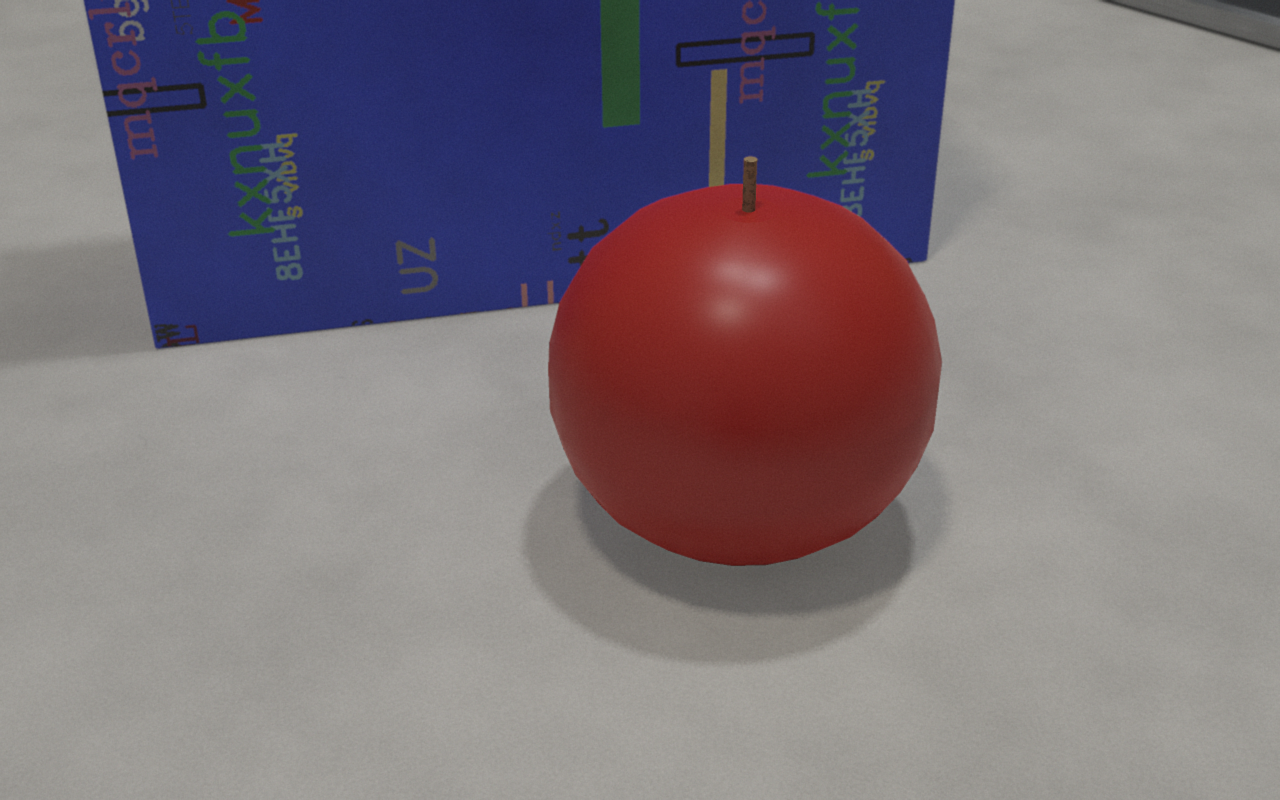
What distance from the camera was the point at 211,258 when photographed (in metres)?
0.374

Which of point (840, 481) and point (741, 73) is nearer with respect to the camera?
point (840, 481)

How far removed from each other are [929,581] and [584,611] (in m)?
0.070

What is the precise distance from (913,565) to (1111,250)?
16.0cm

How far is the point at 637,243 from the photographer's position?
0.932ft

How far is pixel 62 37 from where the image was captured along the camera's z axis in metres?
0.582

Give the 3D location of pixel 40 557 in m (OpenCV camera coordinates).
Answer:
(-0.124, 0.033, 0.314)

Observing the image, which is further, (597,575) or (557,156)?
(557,156)

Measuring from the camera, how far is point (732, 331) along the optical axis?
10.51 inches

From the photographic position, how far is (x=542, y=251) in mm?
393

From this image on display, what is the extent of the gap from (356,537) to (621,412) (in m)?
0.076

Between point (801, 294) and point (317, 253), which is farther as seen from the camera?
point (317, 253)

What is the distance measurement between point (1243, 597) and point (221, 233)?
24.6 cm

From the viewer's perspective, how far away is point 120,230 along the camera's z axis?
442 mm

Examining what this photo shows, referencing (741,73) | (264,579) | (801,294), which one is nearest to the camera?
(801,294)

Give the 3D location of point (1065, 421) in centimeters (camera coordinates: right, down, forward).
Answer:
(9.9, 0.5, 35.4)

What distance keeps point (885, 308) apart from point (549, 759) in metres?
0.101

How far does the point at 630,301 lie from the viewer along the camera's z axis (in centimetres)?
27.6

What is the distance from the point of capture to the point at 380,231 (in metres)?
0.380

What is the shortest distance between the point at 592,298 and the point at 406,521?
0.073 metres

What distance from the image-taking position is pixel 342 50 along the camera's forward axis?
1.161ft

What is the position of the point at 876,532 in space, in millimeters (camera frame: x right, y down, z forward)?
(50, 28, 319)

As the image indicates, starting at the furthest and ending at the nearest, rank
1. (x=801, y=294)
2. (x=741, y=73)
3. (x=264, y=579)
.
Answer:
1. (x=741, y=73)
2. (x=264, y=579)
3. (x=801, y=294)
